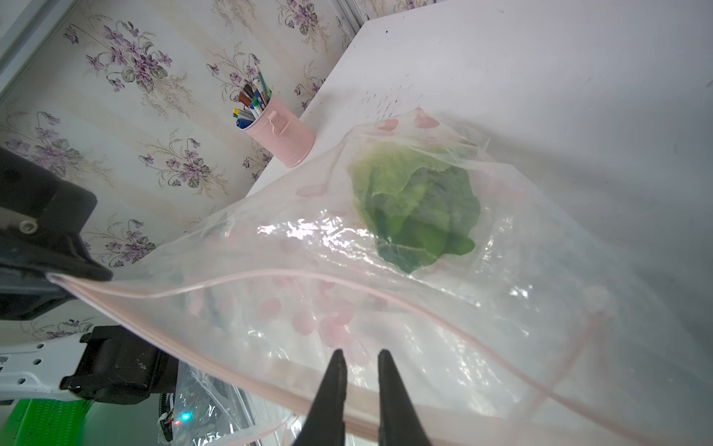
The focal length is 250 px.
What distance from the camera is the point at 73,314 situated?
548 mm

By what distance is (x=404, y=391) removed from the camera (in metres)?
0.072

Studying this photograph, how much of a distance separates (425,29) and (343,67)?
0.210m

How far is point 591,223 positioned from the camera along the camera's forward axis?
0.672 ft

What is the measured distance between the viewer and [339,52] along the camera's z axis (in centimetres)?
70.6

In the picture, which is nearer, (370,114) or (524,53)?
(524,53)

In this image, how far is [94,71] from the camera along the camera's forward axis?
0.453 m

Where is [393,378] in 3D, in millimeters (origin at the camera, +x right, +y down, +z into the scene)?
(11, 46, 78)

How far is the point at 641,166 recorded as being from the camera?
0.663 ft

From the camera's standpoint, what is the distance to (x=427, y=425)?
0.201 meters

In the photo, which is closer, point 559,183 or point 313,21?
point 559,183

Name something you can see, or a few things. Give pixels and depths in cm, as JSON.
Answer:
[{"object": "pink pen cup", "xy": [281, 134], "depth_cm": 48.4}]

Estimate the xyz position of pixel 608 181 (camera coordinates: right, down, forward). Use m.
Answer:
(0.210, -0.031, 0.210)

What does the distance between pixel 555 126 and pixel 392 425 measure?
0.306 meters

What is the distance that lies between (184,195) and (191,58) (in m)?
0.279

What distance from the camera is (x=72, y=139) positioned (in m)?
0.464

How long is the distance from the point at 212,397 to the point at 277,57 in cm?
66.7

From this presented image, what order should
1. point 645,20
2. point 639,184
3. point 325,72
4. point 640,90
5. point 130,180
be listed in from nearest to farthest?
point 639,184 → point 640,90 → point 645,20 → point 130,180 → point 325,72
